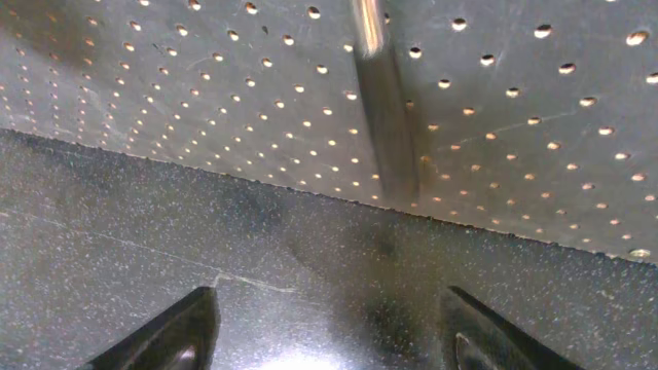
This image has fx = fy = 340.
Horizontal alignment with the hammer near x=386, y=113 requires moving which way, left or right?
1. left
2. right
2. right
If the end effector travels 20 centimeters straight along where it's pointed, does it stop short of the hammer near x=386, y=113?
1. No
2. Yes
1. No
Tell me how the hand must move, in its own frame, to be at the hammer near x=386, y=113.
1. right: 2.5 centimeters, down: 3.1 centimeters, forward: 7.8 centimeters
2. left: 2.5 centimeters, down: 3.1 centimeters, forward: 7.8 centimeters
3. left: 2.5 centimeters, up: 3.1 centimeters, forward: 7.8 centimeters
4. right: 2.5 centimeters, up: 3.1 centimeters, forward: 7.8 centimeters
4. right: 2.5 centimeters, up: 3.1 centimeters, forward: 7.8 centimeters
